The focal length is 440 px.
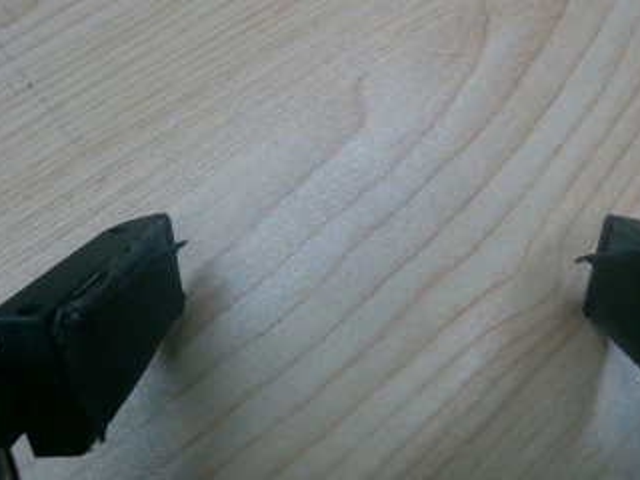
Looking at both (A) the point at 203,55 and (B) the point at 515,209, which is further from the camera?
(A) the point at 203,55

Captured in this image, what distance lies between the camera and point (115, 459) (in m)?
0.09

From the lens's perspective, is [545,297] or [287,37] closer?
[545,297]

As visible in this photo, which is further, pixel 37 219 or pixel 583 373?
pixel 37 219

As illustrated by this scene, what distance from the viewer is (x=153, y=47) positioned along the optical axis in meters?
0.13

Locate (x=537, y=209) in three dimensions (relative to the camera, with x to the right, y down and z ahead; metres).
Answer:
(0.055, -0.008, 0.105)

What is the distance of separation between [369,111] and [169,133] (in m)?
0.05

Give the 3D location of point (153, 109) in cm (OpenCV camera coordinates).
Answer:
(-4.6, -3.6, 12.3)

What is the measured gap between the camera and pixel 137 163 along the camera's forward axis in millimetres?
117

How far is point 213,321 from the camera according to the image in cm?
10.0

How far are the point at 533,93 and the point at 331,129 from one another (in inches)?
2.29

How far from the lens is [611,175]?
0.353ft

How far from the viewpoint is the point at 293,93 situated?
0.12 meters

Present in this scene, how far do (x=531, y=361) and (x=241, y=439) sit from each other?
6.4cm

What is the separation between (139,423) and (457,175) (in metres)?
0.09

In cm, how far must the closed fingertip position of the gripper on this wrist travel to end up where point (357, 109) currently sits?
4.0

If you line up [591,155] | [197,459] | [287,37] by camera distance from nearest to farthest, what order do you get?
[197,459] → [591,155] → [287,37]

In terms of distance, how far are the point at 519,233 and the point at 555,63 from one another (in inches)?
2.24

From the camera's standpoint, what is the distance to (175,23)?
5.31 inches

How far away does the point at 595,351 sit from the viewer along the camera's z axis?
92 mm

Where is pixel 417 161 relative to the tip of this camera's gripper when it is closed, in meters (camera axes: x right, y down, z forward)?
(0.008, -0.023, 0.001)

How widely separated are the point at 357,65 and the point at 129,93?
0.07m

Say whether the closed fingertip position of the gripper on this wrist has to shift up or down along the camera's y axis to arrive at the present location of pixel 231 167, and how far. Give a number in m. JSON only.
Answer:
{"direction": "up", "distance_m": 0.021}

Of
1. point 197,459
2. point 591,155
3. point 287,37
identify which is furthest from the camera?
point 287,37

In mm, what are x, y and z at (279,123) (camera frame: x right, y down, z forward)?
(-11, -32, 119)

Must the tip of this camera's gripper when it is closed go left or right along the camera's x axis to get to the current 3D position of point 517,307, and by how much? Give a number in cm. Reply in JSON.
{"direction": "right", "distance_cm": 2.8}

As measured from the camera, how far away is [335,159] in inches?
4.47
